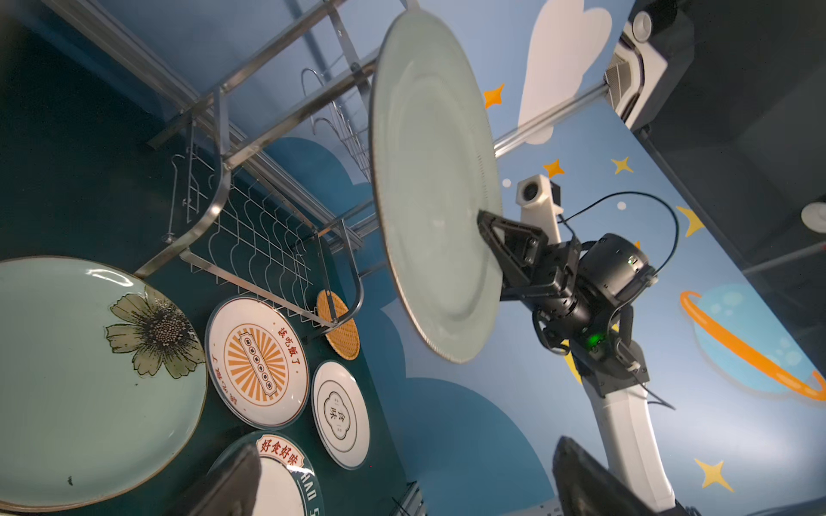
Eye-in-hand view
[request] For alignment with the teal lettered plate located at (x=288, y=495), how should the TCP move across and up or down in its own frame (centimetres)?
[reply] Left by 15.4 centimetres / down by 31.4 centimetres
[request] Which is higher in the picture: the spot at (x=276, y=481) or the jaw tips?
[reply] The jaw tips
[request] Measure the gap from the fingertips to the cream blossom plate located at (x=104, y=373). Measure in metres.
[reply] 0.319 metres
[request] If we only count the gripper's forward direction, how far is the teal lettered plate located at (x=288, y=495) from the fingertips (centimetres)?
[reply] 16.8 centimetres
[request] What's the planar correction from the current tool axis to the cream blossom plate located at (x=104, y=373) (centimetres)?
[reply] Left by 27.0 centimetres / down by 9.3 centimetres
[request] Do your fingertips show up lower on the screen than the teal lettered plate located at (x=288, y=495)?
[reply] No
